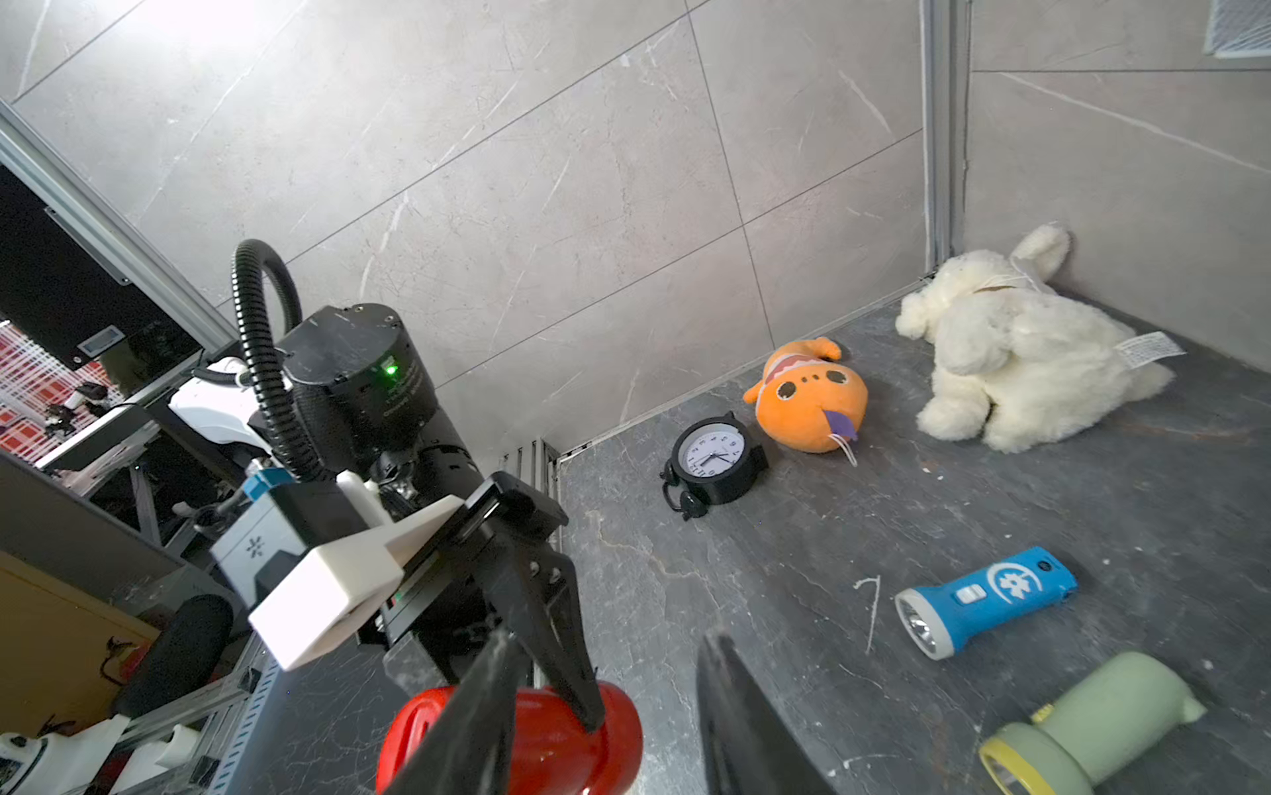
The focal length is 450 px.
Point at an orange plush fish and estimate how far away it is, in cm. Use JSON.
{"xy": [809, 399], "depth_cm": 48.2}
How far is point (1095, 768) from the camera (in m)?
0.264
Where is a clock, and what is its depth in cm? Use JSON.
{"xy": [717, 462], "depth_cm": 55.1}
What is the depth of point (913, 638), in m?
0.366
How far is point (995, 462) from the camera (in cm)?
43.6
